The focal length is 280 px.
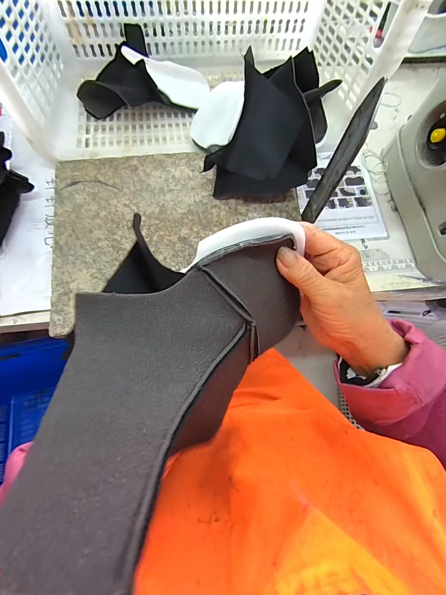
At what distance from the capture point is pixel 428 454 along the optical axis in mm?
191

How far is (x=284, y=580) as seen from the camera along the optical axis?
0.112 m

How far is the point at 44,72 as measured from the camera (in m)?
0.459

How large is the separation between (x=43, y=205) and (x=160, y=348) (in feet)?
1.404

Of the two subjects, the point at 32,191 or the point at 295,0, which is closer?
the point at 32,191

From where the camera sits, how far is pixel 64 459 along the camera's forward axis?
0.140 metres

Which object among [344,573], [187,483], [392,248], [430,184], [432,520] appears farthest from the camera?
[392,248]

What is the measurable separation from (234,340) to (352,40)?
22.96 inches

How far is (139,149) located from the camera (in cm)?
49.3

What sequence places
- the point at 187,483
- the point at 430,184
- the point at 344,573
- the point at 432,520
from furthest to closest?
the point at 430,184, the point at 187,483, the point at 432,520, the point at 344,573

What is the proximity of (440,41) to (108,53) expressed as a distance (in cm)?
70.1

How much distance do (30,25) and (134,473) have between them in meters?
0.642

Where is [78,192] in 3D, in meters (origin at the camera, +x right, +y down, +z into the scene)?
(-0.234, -0.171, 0.448)

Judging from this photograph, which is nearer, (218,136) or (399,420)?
(399,420)

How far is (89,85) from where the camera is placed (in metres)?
0.503

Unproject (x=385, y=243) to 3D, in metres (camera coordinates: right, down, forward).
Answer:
(0.286, -0.095, 0.485)

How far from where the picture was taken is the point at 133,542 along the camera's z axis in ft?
0.331

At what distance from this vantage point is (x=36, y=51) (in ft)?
1.440

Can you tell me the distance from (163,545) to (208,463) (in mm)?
82

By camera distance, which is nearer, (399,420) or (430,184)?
(399,420)

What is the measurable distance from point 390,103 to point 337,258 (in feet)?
1.926

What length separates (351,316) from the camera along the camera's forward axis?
0.215 metres

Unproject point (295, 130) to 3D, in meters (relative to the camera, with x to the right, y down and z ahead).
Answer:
(0.104, -0.241, 0.399)
